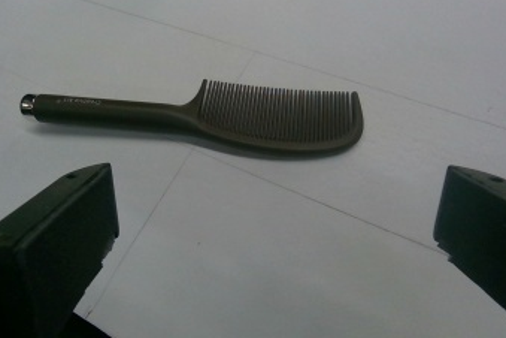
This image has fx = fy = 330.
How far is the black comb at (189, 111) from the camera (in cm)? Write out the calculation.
True span ≈ 22.0 cm
Opposite edges: (21, 98), (364, 126)
Span in the image = √((364 − 21)² + (126 − 98)²) = 344 px
Depth = focal length × true span ÷ span in the image = 330 × 22.0 ÷ 344 = 21.1 cm
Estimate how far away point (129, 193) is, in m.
0.196
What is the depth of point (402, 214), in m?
0.179
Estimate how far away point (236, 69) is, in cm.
23.6
